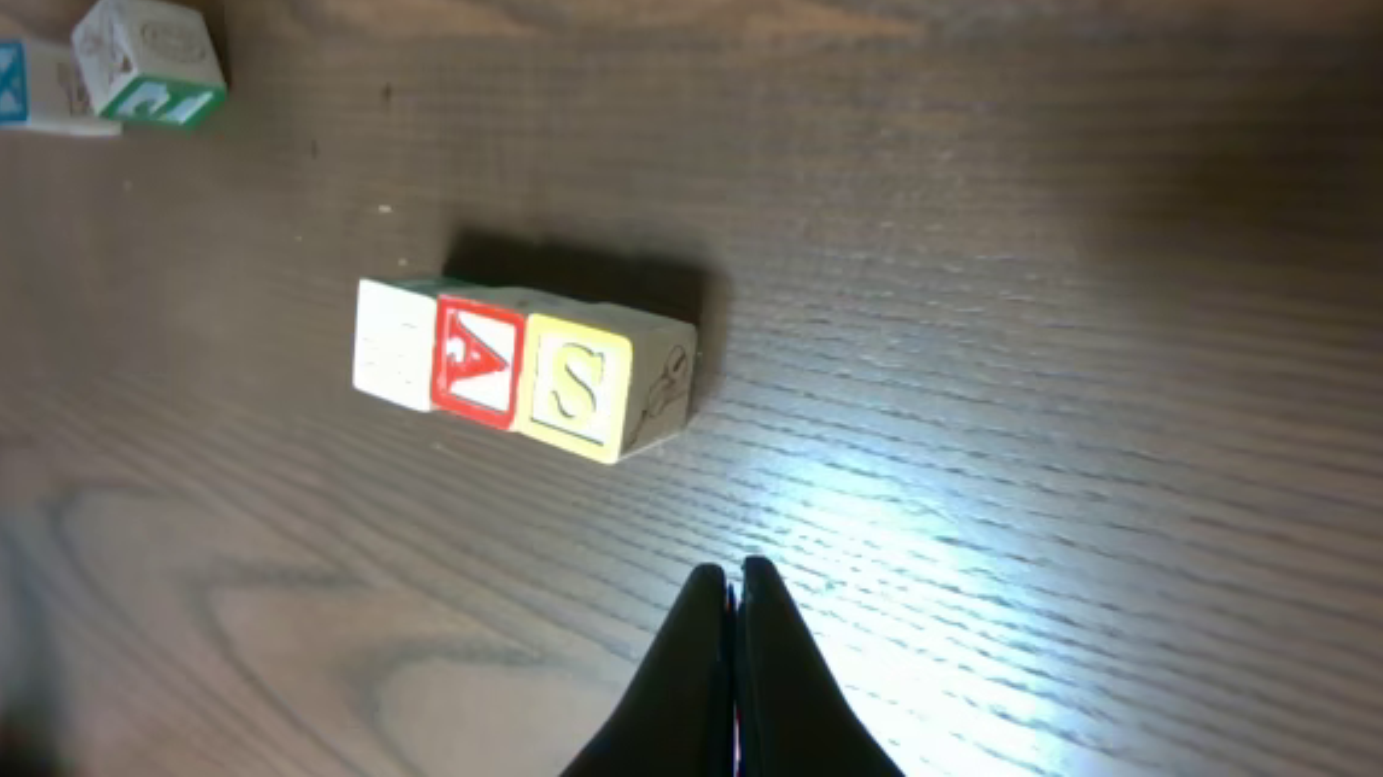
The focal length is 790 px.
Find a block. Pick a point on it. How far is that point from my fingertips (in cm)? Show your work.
Where the fingertips would meet: pixel (717, 626), depth ≈ 9.5 cm
Block: pixel (143, 51), depth ≈ 25.0 cm
Ahead = object depth - fingertip depth = 25.0 - 9.5 = 15.5 cm
Right of the fingertips ≈ -18.5 cm
Down from the fingertips ≈ -12.7 cm
Distance = sqrt(ahead^2 + right^2 + down^2) = sqrt(15.5^2 + (-18.5)^2 + (-12.7)^2) = 27.3 cm
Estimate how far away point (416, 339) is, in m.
0.20
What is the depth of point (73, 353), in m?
0.34
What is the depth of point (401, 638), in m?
0.26
